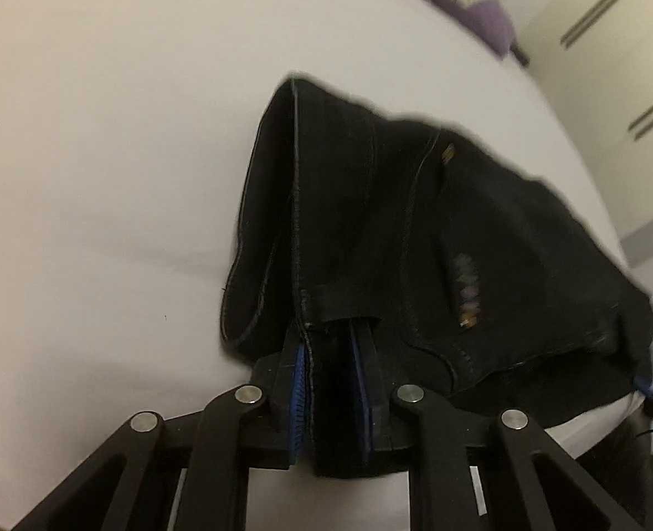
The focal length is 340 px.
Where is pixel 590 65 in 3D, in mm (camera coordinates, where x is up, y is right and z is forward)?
(1081, 1472, 1239)

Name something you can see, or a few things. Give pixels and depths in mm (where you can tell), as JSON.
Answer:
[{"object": "bed", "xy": [57, 105], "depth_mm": 145}, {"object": "pants", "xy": [445, 238]}]

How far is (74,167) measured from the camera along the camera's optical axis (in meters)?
0.141

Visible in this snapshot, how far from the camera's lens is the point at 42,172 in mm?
131

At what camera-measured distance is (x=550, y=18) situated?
142.8 cm

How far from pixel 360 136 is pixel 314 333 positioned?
10.7 cm

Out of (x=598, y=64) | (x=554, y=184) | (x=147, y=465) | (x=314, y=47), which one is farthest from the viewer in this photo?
(x=598, y=64)

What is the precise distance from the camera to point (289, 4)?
0.311 meters

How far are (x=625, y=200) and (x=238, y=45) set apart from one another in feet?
5.741

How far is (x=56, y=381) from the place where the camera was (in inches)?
4.14

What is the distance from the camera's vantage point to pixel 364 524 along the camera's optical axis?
5.50 inches

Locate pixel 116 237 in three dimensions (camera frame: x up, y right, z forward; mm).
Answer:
(12, -100, 142)

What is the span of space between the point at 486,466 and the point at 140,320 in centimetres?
13.9

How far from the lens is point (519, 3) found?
144.4 centimetres

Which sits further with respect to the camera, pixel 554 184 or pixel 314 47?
pixel 554 184

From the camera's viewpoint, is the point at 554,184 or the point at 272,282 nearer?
the point at 272,282

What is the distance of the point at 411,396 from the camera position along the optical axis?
7.9 centimetres

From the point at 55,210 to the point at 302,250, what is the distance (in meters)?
0.126
